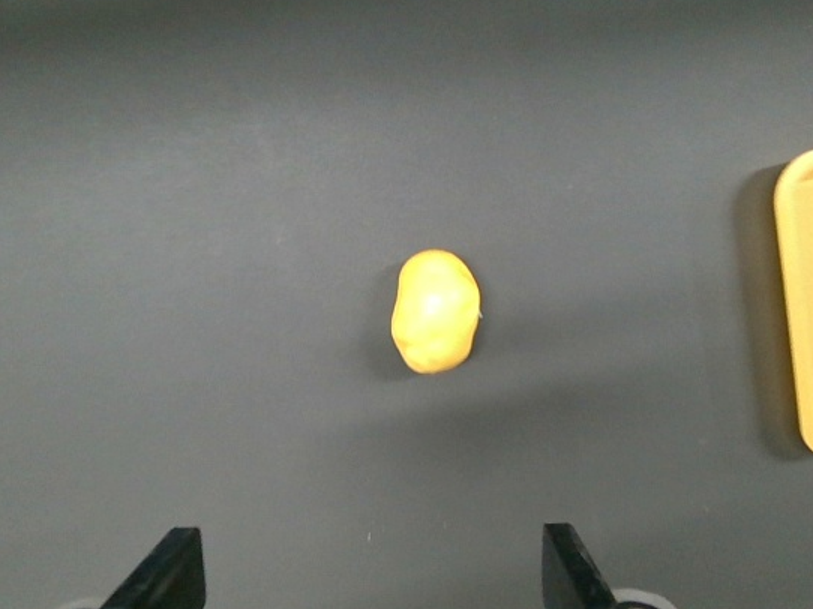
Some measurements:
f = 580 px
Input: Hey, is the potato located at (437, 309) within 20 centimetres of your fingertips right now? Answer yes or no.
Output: no
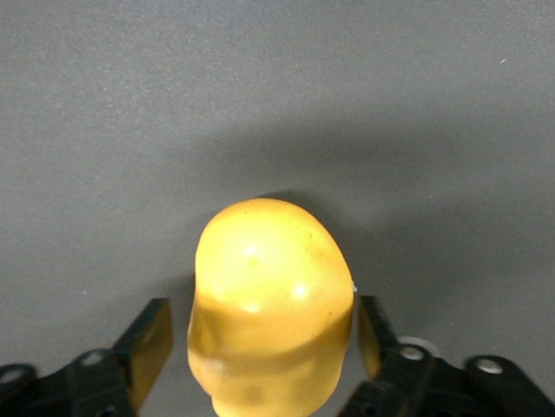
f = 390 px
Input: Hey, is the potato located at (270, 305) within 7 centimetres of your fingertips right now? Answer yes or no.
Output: yes
